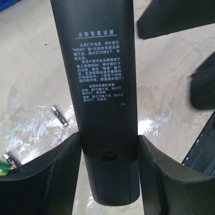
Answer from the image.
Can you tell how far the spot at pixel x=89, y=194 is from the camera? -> 30.8 cm.
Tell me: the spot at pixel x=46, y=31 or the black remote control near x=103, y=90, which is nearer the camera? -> The black remote control near x=103, y=90.
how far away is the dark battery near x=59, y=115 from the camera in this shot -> 31.2 cm.
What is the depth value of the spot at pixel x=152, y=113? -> 34.3 cm.
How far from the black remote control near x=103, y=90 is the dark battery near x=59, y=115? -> 21.5 cm.
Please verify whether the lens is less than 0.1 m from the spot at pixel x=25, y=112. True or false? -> False.
